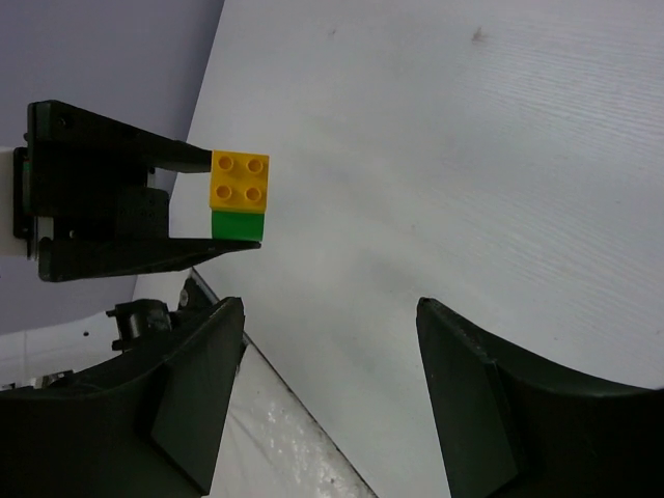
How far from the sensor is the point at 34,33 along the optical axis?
22.54 inches

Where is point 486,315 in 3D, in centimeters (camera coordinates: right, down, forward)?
(13.4, 5.8, 34.6)

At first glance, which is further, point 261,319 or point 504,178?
point 261,319

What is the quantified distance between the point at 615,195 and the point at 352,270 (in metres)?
0.251

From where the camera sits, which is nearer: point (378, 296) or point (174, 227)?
point (378, 296)

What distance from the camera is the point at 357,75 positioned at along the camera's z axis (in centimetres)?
45.5

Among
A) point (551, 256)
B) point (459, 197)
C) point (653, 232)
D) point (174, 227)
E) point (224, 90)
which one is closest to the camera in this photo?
point (653, 232)

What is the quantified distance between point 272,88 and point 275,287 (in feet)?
0.900

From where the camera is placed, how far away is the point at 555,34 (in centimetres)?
31.4

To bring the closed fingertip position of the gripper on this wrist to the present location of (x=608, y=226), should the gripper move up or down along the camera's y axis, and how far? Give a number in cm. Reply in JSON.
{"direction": "up", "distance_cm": 3.5}

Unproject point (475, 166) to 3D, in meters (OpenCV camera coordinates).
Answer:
(0.129, -0.071, 0.357)

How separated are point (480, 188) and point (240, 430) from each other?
1.558 feet

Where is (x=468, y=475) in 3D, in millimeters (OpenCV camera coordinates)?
(33, 53, 94)

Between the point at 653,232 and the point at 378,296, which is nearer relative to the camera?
the point at 653,232

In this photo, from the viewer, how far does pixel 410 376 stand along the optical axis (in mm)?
396

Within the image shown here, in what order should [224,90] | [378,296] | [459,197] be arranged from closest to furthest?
[459,197] < [378,296] < [224,90]

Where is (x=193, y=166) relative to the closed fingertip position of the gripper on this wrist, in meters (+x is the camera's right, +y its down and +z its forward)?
(-0.085, -0.072, 0.108)

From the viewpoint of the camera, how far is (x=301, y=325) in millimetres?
508

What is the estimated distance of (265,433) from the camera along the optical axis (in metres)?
0.550

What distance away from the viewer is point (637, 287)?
0.274m

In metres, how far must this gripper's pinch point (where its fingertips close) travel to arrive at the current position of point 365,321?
0.297

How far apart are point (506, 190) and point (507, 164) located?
0.022 metres

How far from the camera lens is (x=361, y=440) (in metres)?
0.436

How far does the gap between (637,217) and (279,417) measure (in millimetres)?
446

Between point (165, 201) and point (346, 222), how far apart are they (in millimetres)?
216

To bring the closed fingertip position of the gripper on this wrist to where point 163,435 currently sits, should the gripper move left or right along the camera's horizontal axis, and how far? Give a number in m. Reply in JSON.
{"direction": "left", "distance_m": 0.033}

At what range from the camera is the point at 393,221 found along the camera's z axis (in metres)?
0.416
